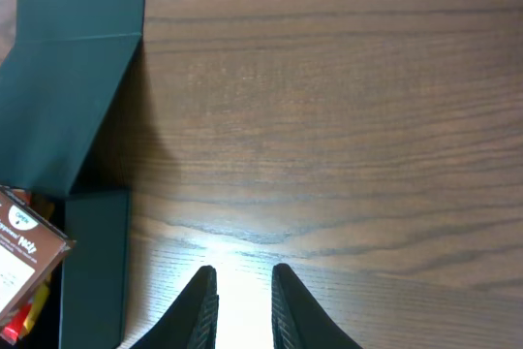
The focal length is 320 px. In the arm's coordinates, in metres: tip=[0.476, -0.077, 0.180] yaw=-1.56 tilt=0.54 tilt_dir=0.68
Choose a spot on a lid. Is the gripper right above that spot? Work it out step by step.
Lid: at (20, 144)
Spot straight below the gripper: (317, 211)
Error right in the picture ≈ -0.280 m
Error up in the picture ≈ 0.058 m
Picture right, in the arm's axes = (cos(yaw), sin(yaw)) = (cos(-1.56), sin(-1.56)) = (0.011, -1.000)
Picture up, in the arm's axes = (-sin(yaw), cos(yaw)) = (1.000, 0.011)
Move = error right × picture right + error up × picture up = -0.280 × (0.011, -1.000) + 0.058 × (1.000, 0.011) = (0.055, 0.281) m
New position = tip + move = (0.476, -0.077) + (0.055, 0.281) = (0.531, 0.204) m
Length of the move = √(0.055² + 0.281²) = 0.286 m
Lined up (within 0.02 m)? 0.286 ≥ 0.02, so no
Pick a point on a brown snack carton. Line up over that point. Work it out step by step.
Brown snack carton: at (1, 250)
Spot straight below the gripper: (317, 211)
Error right in the picture ≈ -0.219 m
Error up in the picture ≈ -0.028 m
Picture right, in the arm's axes = (cos(yaw), sin(yaw)) = (cos(-1.56), sin(-1.56)) = (0.011, -1.000)
Picture up, in the arm's axes = (-sin(yaw), cos(yaw)) = (1.000, 0.011)
Move = error right × picture right + error up × picture up = -0.219 × (0.011, -1.000) + (-0.028) × (1.000, 0.011) = (-0.030, 0.219) m
New position = tip + move = (0.476, -0.077) + (-0.030, 0.219) = (0.446, 0.142) m
Length of the move = √((-0.030)² + 0.219²) = 0.221 m
Lined up before moving (within 0.02 m)? 0.221 ≥ 0.02, so no
